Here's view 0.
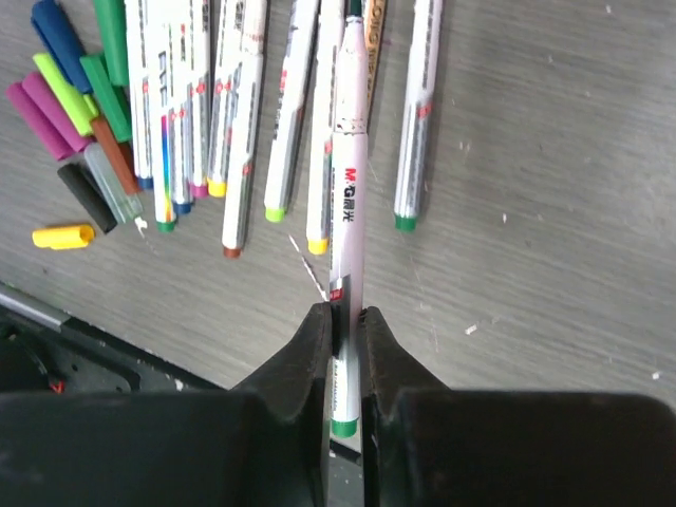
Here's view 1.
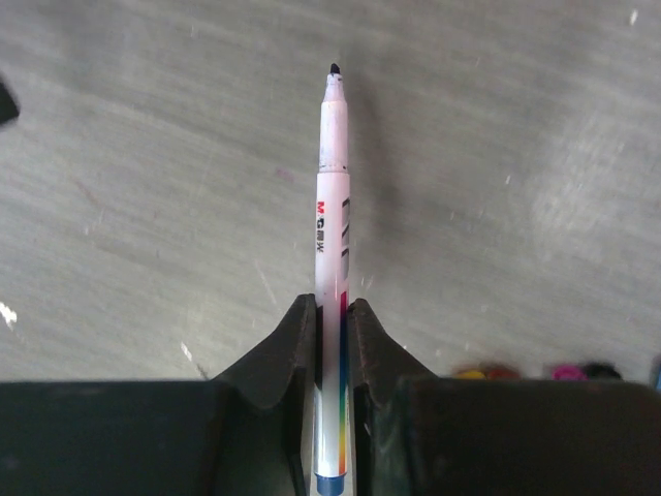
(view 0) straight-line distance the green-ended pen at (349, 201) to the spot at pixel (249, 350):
18.0 cm
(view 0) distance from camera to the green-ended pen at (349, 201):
11.9 cm
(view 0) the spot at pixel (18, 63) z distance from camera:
24.5 cm
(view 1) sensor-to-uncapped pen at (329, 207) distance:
13.4 cm
